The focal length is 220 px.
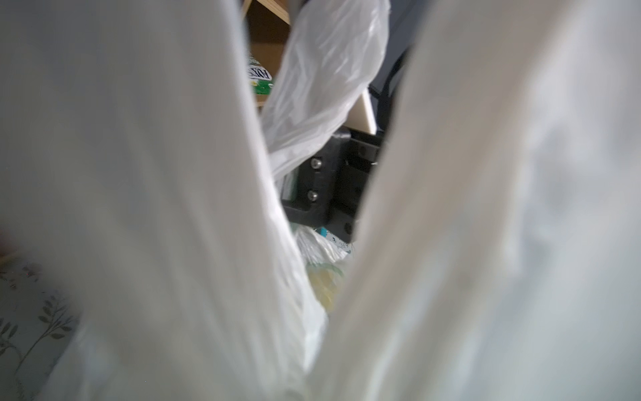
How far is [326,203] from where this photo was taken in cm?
15.5

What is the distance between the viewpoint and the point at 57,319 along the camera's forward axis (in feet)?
0.727

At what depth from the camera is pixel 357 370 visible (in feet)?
0.260

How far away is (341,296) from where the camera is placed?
9.4cm

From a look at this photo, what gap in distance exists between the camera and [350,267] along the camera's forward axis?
10.0 cm

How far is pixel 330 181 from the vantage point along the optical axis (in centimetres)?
14.8

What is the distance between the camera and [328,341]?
80 mm

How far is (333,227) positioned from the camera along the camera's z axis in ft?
0.528

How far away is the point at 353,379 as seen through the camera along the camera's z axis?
0.078m
